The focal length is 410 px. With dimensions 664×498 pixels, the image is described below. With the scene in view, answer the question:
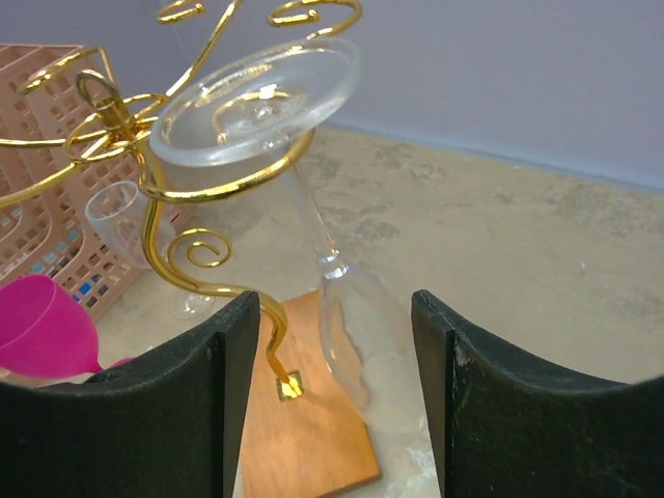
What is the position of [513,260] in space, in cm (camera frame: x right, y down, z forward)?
(20.5, 0.7, 47.8)

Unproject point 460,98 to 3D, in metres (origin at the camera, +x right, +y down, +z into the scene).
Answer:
(0.180, -0.232, 0.601)

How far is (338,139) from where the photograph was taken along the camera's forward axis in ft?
2.35

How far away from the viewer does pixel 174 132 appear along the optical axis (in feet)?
0.41

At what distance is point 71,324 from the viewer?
36.9 cm

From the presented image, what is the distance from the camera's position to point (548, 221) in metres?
0.51

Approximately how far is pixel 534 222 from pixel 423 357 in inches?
17.54

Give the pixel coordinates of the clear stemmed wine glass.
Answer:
(259, 99)

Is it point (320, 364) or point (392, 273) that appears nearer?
point (320, 364)

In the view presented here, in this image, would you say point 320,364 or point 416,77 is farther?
point 416,77

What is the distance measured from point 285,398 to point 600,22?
20.66 inches

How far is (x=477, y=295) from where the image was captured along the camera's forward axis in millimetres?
458

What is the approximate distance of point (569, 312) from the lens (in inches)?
16.62

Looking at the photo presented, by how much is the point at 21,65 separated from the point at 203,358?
57.6 cm

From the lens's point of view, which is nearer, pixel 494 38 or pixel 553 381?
pixel 553 381

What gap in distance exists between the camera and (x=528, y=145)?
0.59 m

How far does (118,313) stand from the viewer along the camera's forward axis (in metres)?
0.56

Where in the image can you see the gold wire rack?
(156,208)

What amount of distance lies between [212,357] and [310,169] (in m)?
0.61
